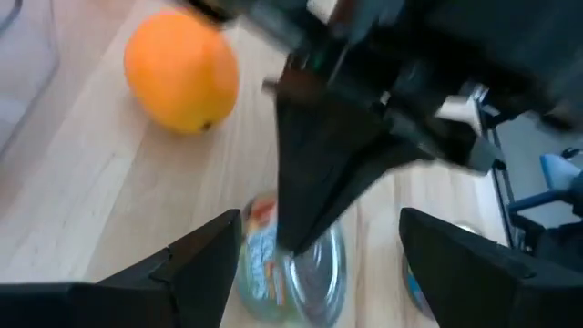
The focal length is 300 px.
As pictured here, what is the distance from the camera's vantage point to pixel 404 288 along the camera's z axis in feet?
0.83

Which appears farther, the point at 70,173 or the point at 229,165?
the point at 229,165

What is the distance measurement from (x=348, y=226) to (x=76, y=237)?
19.1 cm

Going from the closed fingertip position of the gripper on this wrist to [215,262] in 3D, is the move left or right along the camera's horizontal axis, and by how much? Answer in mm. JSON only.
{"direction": "left", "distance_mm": 32}

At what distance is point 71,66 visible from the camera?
0.651 ft

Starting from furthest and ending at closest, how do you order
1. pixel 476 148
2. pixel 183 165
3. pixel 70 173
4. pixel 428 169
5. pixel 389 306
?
pixel 428 169 > pixel 389 306 > pixel 183 165 > pixel 70 173 > pixel 476 148

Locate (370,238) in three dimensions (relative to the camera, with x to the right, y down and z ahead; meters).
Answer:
(0.067, 0.062, 0.258)

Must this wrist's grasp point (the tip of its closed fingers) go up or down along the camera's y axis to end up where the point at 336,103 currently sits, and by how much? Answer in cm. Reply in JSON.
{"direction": "up", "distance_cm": 4.4}

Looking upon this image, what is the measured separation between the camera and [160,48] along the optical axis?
16.8cm

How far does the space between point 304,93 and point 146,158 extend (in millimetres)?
130

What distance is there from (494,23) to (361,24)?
0.132 ft

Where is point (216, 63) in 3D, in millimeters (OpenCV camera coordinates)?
(-47, -63, 177)

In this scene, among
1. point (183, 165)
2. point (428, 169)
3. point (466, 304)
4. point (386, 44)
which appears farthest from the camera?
point (428, 169)

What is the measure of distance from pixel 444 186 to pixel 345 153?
0.26 meters

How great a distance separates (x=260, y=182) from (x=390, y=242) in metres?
0.13

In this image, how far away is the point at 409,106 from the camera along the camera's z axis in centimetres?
11.9

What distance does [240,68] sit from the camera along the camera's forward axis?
0.871 ft

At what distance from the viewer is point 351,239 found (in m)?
0.25

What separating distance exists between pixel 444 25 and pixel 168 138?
0.597 feet

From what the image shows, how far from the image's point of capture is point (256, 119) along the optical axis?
252 millimetres

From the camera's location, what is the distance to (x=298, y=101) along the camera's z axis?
0.417ft

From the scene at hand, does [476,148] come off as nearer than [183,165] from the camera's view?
Yes

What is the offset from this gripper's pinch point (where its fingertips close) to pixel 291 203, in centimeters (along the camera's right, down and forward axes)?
(-1.1, -0.2, 3.1)

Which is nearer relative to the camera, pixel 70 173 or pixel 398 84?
pixel 398 84

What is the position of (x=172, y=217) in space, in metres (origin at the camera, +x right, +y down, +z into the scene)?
(-0.079, 0.033, 0.191)

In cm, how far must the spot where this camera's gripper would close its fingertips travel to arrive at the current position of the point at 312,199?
2.5

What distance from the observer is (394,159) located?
0.13 meters
